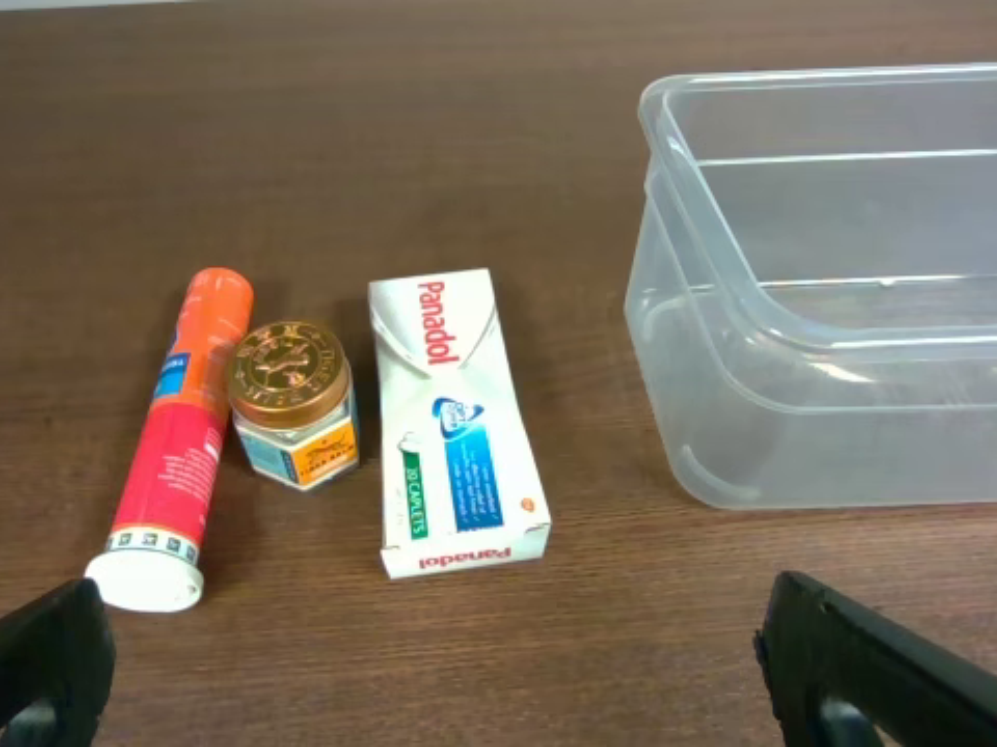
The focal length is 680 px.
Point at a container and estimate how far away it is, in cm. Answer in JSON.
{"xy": [867, 293], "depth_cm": 31.1}
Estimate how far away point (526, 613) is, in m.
0.220
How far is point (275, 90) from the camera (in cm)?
44.4
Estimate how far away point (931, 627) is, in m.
0.215
